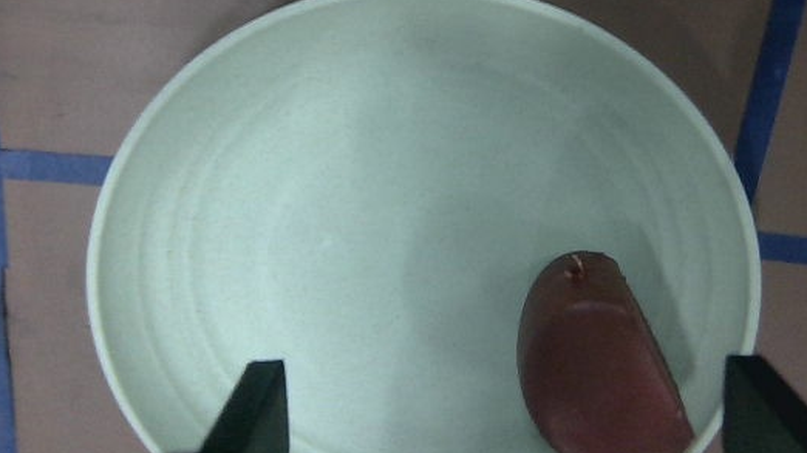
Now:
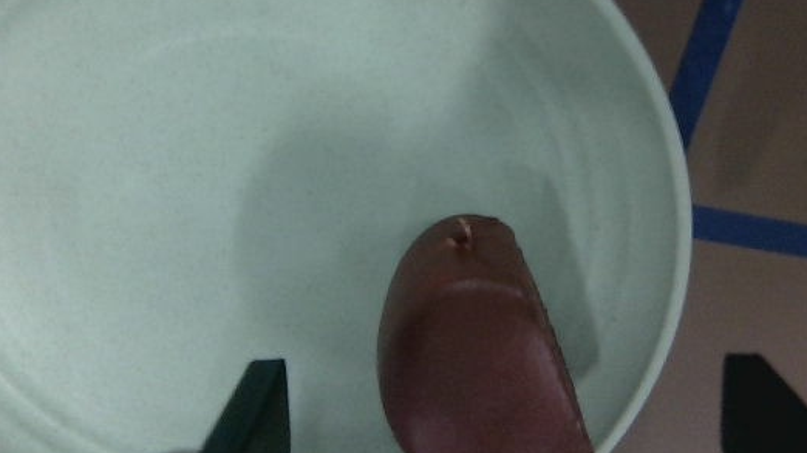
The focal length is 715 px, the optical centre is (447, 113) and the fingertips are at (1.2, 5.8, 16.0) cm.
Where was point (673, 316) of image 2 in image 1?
[752, 325]
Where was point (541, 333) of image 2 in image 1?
[643, 340]
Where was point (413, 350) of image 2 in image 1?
[545, 359]
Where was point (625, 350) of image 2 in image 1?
[717, 353]
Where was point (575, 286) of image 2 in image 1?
[671, 304]
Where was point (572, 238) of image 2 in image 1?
[665, 266]
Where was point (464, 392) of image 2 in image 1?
[586, 389]
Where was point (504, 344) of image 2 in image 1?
[615, 350]
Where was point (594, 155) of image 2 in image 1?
[676, 198]
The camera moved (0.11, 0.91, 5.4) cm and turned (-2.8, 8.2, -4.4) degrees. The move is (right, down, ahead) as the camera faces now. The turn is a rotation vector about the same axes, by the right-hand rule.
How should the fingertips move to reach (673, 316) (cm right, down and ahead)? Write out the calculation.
Match in image 1: (752, 325)
Lens distortion: small
Corrected for the turn = (752, 325) rotated by (2.8, -8.2, 4.4) degrees = (620, 296)
Shift in x = 620 − 673 = -53 px
Pixels from centre = 620 − 447 = 173 px
Depth = (focal length × move right − pixels from centre × move ahead) / shift = (715 × 0.11 − 173 × 5.4) / (-53) = (78.65 − 934.2) / (-53) = -855.55 / (-53) = 16.1 cm
Right of the camera = (x − centre x) × depth / focal length = (673 − 447) × 16.1 / 715 = 5.1 cm
Down from the camera = (y − centre y) × depth / focal length = (316 − 113) × 16.1 / 715 = 4.6 cm
From the fingertips = (right, down, depth) − fingertips = (5.1, 4.6, 16.1) − (1.2, 5.8, 16.0) = (3.9, -1.2, 0.1) cm
Would the fingertips close on that exact spot? maybe
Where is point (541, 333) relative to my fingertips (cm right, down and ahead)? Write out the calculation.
Match in image 1: (643, 340)
Lens distortion: small
Corrected for the turn = (643, 340) rotated by (2.8, -8.2, 4.4) degrees = (519, 307)
Shift in y = 307 − 333 = -26 px
Pixels from centre = 307 − 113 = 194 px
Depth = (focal length × move down − pixels from centre × move ahead) / shift = (715 × 0.91 − 194 × 5.4) / (-26) = (650.65 − 1047.6) / (-26) = -396.95 / (-26) = 15.3 cm
Right of the camera = (x − centre x) × depth / focal length = (541 − 447) × 15.3 / 715 = 2.0 cm
Down from the camera = (y − centre y) × depth / focal length = (333 − 113) × 15.3 / 715 = 4.7 cm
From the fingertips = (right, down, depth) − fingertips = (2.0, 4.7, 15.3) − (1.2, 5.8, 16.0) = (0.8, -1.1, -0.7) cm
Would the fingertips close on that exact spot? maybe
